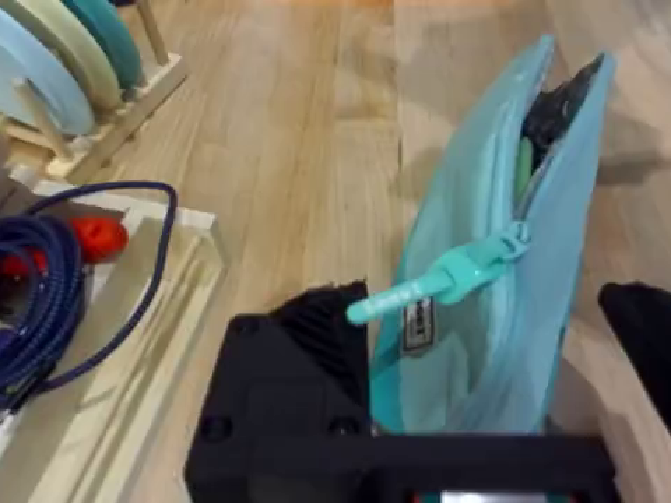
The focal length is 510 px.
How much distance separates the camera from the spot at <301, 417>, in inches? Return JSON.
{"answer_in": 4.1}
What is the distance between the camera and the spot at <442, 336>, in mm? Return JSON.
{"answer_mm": 198}
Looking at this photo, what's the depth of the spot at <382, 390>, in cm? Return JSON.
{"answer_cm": 22.8}
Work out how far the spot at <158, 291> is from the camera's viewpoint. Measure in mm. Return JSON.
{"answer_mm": 243}
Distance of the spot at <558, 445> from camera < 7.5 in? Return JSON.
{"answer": true}
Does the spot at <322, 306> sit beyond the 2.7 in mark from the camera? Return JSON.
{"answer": true}
